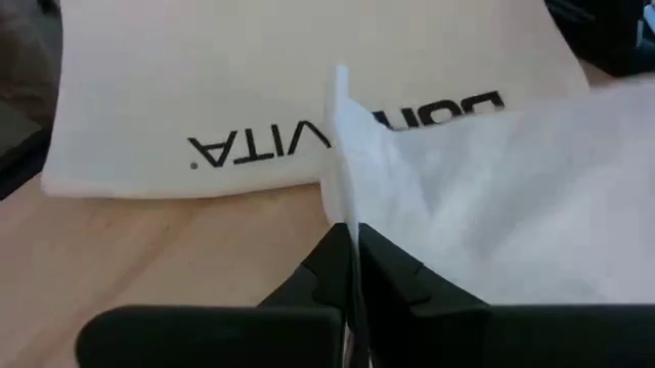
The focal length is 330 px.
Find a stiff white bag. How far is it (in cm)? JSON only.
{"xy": [205, 102], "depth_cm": 18.0}
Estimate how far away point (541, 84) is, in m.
0.208
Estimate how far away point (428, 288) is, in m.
0.064
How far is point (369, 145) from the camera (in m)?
0.166
